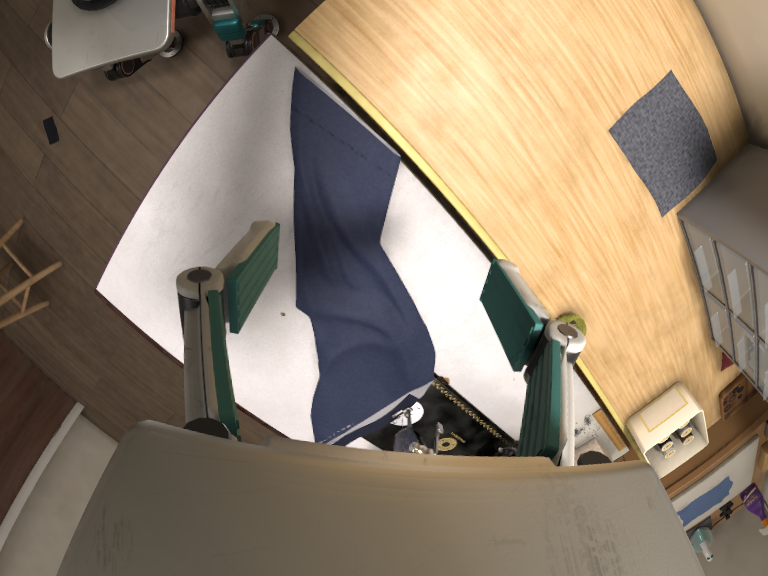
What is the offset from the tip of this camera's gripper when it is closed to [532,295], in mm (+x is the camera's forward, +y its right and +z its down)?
(-20, 63, 10)

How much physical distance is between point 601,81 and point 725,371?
0.655 metres

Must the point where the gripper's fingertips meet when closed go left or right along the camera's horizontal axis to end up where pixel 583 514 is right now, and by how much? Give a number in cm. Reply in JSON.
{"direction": "right", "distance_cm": 3.0}

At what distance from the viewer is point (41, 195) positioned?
110.6cm

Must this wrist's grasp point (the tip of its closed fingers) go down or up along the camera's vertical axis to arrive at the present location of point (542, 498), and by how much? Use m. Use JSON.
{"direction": "down", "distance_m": 0.039}

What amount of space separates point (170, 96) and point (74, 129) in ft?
1.541

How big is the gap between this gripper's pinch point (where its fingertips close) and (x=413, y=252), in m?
0.278

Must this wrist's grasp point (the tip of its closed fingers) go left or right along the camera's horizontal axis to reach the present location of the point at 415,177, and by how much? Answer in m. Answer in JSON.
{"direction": "right", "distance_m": 0.034}

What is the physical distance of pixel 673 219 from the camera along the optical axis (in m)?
0.393

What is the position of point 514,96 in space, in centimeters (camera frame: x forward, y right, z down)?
(33.3, 13.2, -19.4)

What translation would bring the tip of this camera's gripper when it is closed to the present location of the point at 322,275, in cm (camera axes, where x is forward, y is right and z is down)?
(28.4, -7.5, -0.9)

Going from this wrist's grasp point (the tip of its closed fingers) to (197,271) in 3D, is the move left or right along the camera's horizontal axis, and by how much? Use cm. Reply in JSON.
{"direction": "left", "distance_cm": 6.4}

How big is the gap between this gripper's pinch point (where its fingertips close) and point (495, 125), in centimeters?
26.3

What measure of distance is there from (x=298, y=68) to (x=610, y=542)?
0.419 m

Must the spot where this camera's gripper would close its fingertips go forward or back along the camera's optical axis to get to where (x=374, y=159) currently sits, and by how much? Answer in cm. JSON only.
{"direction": "forward", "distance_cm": 21.8}

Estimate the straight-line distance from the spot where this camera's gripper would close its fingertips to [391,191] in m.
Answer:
0.255

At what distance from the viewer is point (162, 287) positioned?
466mm

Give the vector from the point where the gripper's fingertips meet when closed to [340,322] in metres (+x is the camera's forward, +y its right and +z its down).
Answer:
(0.317, -0.057, 0.052)

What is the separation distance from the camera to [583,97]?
1.079 feet

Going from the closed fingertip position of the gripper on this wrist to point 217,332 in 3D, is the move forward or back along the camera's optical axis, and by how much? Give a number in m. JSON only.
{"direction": "back", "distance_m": 0.076}
